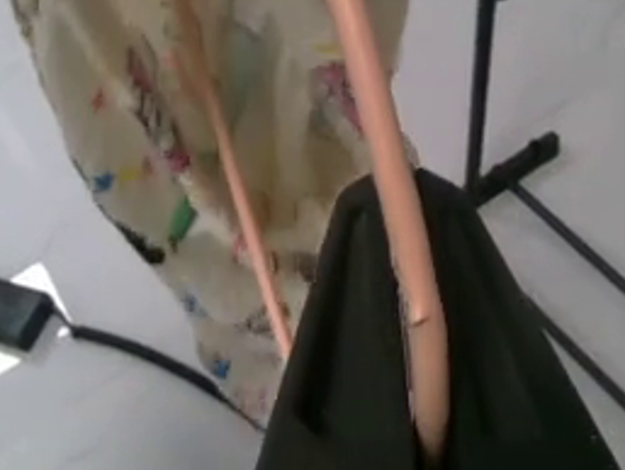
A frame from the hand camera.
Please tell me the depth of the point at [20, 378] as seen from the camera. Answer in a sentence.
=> The range from the camera to the point at [20, 378] is 1.29 metres.
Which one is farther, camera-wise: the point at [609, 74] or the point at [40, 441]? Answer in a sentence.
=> Looking at the point at [609, 74] and the point at [40, 441], the one further back is the point at [609, 74].
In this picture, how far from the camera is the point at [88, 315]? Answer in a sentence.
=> The camera sees the point at [88, 315] at a depth of 1.34 metres.
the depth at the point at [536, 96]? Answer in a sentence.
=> The distance from the camera to the point at [536, 96] is 1.51 metres.
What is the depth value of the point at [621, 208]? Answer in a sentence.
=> The distance from the camera to the point at [621, 208] is 1.34 metres.
